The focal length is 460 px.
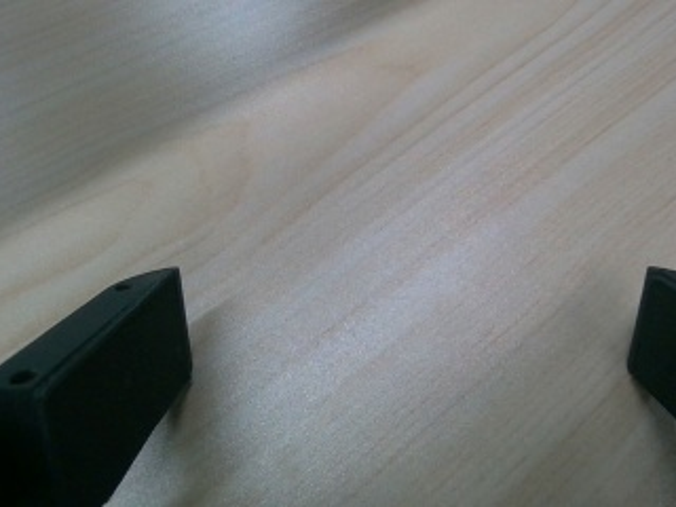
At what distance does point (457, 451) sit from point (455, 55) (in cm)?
13.8

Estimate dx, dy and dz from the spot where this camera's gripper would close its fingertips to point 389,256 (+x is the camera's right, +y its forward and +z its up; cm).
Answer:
(-0.1, 2.2, 0.6)

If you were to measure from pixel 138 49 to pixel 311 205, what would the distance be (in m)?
0.103

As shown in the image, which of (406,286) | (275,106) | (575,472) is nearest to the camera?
(575,472)

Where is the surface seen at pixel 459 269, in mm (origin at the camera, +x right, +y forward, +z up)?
(35, 131, -5)

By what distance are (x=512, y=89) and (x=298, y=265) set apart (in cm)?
10.1

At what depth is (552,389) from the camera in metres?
0.114

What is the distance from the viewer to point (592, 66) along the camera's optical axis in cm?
16.4

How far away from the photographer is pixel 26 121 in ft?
0.547

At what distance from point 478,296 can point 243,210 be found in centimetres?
7.5

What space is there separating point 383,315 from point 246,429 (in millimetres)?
46

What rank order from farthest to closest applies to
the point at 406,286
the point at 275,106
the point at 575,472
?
1. the point at 275,106
2. the point at 406,286
3. the point at 575,472

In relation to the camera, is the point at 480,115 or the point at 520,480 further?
the point at 480,115

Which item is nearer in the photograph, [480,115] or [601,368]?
[601,368]

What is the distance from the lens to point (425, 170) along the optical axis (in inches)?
5.79

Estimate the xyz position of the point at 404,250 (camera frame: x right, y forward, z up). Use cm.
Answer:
(2.0, 13.5, 0.1)

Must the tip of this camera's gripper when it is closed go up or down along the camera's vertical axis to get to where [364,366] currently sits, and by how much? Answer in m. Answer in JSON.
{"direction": "down", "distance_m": 0.023}

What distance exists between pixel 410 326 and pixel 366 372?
0.058 ft

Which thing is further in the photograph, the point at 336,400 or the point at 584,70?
the point at 584,70

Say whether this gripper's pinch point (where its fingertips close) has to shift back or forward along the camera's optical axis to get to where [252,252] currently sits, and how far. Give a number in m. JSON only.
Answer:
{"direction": "forward", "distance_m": 0.025}

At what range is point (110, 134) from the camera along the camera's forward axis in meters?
0.162

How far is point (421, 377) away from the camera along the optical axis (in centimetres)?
11.8

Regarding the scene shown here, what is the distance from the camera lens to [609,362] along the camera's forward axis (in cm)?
11.7

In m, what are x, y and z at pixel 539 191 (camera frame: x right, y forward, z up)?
(0.064, 0.142, 0.020)

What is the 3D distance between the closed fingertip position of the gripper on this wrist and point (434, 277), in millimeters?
22

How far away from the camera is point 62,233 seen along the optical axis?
143mm

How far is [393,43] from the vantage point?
0.174m
